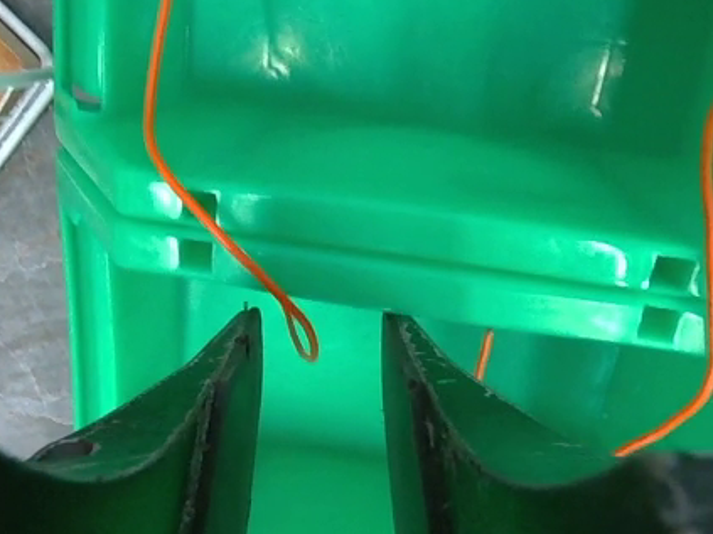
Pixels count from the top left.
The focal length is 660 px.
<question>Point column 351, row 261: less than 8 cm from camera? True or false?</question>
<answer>false</answer>
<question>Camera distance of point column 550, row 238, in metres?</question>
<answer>0.121 m</answer>
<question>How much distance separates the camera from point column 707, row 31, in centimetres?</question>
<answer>17.6 cm</answer>
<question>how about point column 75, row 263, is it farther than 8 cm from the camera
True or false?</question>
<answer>true</answer>
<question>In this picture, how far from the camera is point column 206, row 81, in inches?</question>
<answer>7.6 in</answer>
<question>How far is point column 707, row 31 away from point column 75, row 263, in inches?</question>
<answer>7.2 in</answer>
